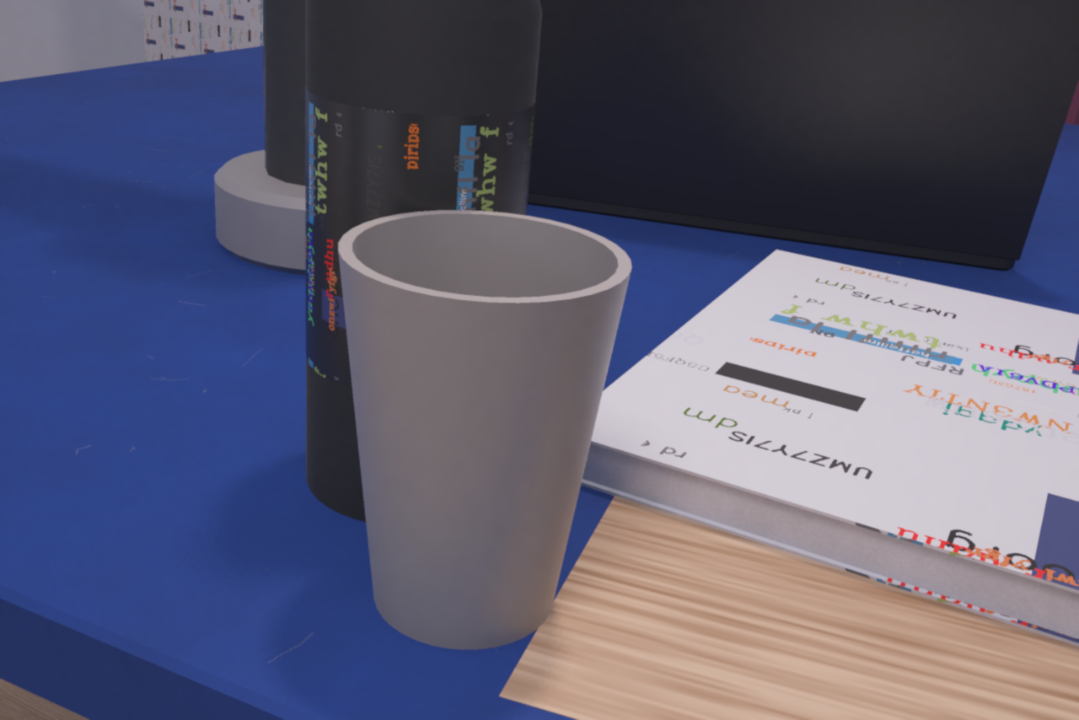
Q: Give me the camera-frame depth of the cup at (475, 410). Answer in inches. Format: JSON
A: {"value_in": 9}
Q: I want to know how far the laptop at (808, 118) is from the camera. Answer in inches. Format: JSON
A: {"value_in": 22}
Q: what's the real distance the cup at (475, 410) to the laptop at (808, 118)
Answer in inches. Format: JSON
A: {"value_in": 15}
